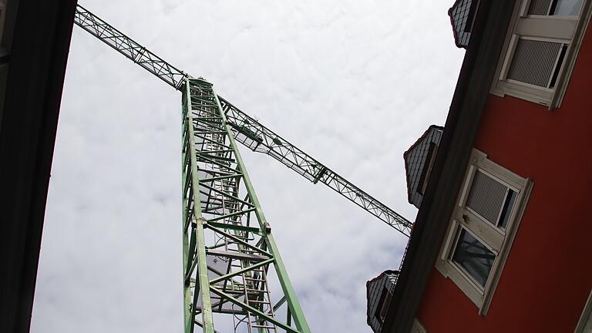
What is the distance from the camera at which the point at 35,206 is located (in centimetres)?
916

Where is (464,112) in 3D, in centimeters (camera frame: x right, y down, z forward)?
(394, -127, 1320)

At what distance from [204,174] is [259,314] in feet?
33.8

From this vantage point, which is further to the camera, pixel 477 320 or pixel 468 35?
pixel 468 35

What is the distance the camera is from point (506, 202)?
11.7 metres

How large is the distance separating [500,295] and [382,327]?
445 cm

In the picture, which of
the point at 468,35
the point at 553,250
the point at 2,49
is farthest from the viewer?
the point at 468,35

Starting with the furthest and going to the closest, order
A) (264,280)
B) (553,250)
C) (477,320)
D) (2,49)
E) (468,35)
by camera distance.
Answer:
(264,280) → (468,35) → (477,320) → (553,250) → (2,49)

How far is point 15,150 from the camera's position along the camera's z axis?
839 cm

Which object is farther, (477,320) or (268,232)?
(268,232)

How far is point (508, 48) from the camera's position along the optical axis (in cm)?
1243

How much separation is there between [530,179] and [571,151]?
3.85 ft

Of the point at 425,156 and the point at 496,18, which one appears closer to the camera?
the point at 496,18

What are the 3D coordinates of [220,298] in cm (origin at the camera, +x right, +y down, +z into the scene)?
(-224, 394, 1681)

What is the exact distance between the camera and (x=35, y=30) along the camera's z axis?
26.3 feet

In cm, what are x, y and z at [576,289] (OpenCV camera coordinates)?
(460, 202, 926)

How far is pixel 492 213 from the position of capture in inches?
472

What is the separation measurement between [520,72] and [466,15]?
3.04m

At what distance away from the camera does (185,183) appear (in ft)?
84.2

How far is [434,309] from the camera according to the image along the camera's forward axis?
13.4 m

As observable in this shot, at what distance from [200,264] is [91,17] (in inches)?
1285

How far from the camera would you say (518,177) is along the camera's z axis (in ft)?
37.0

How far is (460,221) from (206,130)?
19.5 m
